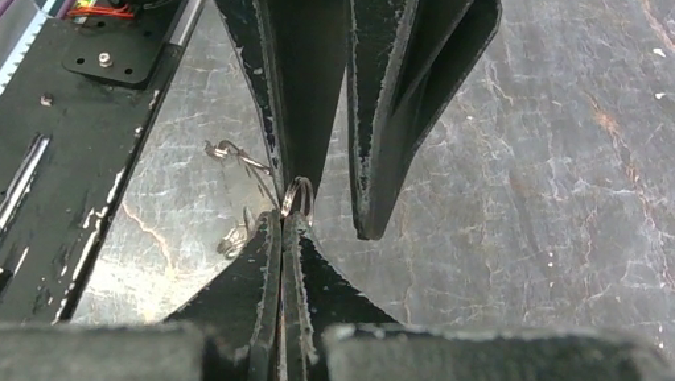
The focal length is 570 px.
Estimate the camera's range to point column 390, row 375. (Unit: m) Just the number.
0.033
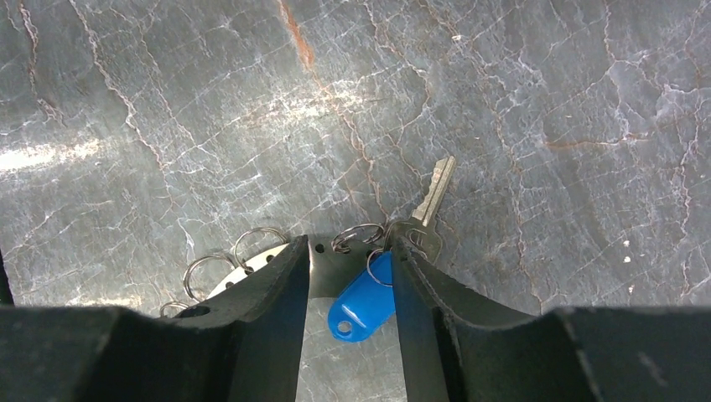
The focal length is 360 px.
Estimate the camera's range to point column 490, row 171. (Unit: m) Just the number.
0.157
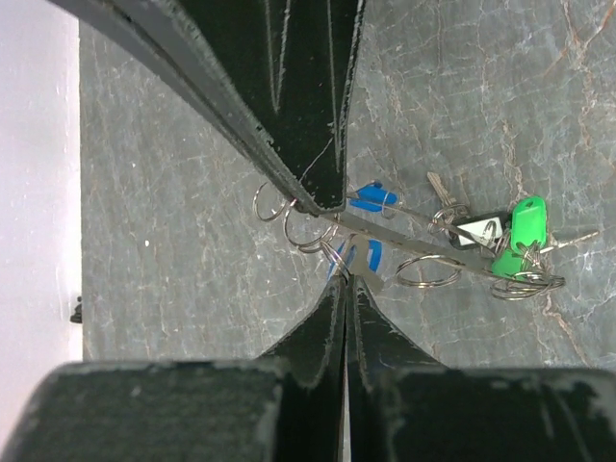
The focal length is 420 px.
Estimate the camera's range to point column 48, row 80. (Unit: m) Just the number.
0.598
